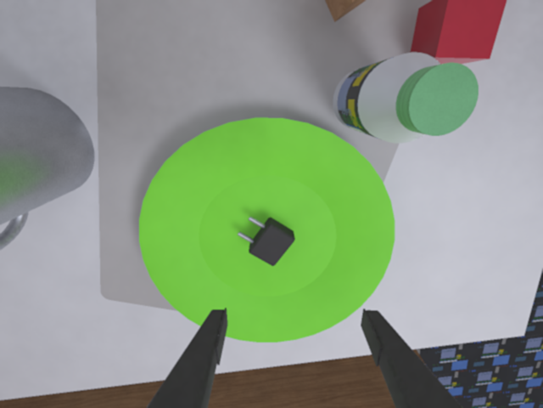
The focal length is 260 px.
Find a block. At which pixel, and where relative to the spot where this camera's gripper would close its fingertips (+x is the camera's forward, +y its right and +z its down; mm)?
(457,30), offset (39, 108, -165)

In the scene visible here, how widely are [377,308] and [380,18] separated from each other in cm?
28.2

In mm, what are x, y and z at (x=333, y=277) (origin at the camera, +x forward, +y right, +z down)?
(272, 65, 76)

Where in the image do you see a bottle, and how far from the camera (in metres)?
(406, 98), 0.117 metres

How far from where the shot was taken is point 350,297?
27.2 centimetres

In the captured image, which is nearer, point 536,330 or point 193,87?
point 193,87

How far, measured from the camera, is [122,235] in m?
0.259

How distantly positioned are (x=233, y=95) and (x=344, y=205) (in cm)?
13.6

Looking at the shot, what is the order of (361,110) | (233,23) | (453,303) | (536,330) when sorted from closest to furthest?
(361,110) < (233,23) < (453,303) < (536,330)

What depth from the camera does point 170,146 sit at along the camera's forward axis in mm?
227

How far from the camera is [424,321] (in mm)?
309

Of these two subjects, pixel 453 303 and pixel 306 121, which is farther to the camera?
pixel 453 303

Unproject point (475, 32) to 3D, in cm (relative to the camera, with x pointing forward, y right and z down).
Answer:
(16.7, 13.1, -10.9)

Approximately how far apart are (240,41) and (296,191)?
12.8 centimetres

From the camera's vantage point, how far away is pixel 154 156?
23.1 cm

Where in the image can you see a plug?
(269, 240)

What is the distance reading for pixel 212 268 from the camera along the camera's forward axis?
270mm

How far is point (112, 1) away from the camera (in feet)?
0.618

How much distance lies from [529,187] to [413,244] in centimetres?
11.5

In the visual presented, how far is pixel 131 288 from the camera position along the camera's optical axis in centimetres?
28.3

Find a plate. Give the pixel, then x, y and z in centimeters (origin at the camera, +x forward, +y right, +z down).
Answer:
(261, 188), at (23.9, -0.9, -1.4)
